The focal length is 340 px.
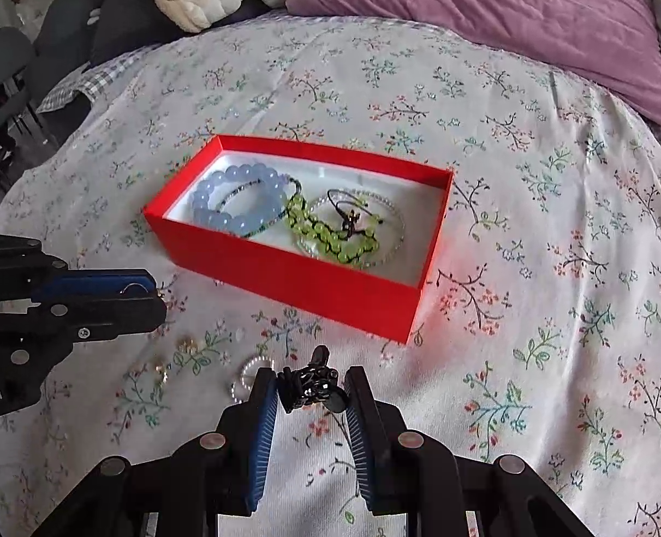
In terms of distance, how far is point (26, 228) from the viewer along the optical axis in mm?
298

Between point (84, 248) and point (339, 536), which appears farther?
point (84, 248)

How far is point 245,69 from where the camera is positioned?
1.269 feet

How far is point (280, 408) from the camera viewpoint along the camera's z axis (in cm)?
16.5

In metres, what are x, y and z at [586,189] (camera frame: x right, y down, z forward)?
(0.238, -0.078, 0.240)

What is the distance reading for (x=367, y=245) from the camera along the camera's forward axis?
7.36 inches

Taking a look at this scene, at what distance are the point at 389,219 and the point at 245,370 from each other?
0.400 ft

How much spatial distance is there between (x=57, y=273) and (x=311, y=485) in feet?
0.517

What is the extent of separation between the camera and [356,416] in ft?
0.298

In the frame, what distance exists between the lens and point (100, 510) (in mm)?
44

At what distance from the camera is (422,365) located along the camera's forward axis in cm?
17.5

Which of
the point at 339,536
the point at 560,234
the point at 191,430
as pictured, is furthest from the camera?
the point at 560,234

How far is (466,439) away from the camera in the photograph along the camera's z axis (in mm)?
147

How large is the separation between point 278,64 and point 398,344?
0.374 metres

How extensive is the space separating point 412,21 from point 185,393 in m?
0.629

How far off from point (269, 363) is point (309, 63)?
0.361 metres

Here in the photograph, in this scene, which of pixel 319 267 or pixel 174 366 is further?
pixel 174 366

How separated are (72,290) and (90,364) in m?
0.111

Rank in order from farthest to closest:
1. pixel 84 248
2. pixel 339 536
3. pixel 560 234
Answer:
pixel 84 248, pixel 560 234, pixel 339 536

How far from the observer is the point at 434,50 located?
348 millimetres

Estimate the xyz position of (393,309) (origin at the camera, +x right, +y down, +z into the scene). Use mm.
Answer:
(31, 20, 163)

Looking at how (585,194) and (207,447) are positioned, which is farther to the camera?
(585,194)

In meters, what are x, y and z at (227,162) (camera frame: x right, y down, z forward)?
(-0.077, -0.082, 0.240)
